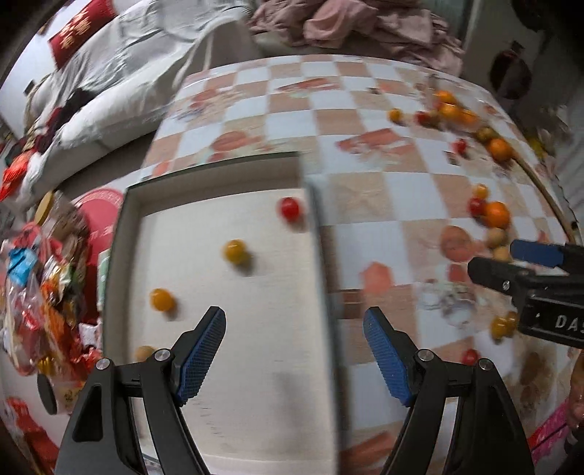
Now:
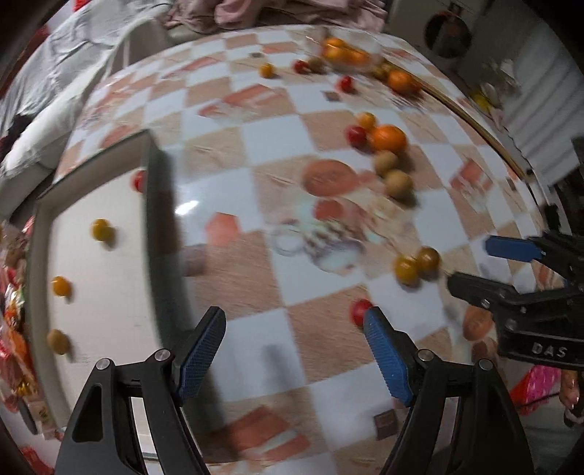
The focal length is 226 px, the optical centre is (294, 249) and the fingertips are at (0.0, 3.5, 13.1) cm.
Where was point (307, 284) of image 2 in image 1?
[438, 334]
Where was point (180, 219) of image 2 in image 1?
[334, 259]
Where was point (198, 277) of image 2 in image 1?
[353, 321]
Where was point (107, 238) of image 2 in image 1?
[244, 262]
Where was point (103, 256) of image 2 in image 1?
[233, 279]
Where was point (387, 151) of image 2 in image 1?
[498, 228]
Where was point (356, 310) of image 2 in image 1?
[466, 357]
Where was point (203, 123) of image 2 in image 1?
[344, 159]
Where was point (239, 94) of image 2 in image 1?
[373, 135]
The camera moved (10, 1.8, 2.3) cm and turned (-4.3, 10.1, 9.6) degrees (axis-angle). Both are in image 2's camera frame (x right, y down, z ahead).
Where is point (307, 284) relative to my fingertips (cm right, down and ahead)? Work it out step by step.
In image 1: (438, 334)
Lens distortion: too large to triangulate
Depth ≈ 16.6 cm
Right of the camera = (x - centre x) × depth / focal length = (307 - 294) × 16.6 / 226 = 1.0 cm
Down from the camera = (y - centre y) × depth / focal length = (284 - 249) × 16.6 / 226 = 2.6 cm
From the fingertips = (right, down, depth) - fingertips = (1.0, 2.6, 16.6) - (0.0, 3.5, 13.1) = (1.0, -0.9, 3.5) cm
Is that point where the fingertips would close? no
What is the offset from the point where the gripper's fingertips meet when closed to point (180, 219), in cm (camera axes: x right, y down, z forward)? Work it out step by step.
In image 1: (334, 259)
Lens distortion: too large to triangulate
Depth ≈ 17.7 cm
Right of the camera ≈ -9.9 cm
Down from the camera ≈ -2.7 cm
From the fingertips = (right, down, depth) - fingertips = (-9.9, -2.7, 17.7) - (0.0, 3.5, 13.1) = (-9.9, -6.2, 4.6) cm
Is that point where the fingertips would close? no
